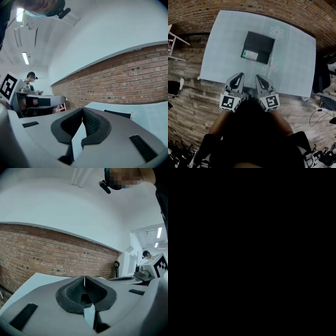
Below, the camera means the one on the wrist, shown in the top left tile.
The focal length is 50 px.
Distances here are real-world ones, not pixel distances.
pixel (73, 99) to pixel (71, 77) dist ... 2 ft
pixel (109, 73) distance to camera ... 2 ft
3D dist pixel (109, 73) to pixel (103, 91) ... 1 ft
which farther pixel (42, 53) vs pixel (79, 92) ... Pixel (42, 53)
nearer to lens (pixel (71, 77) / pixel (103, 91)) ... Pixel (103, 91)
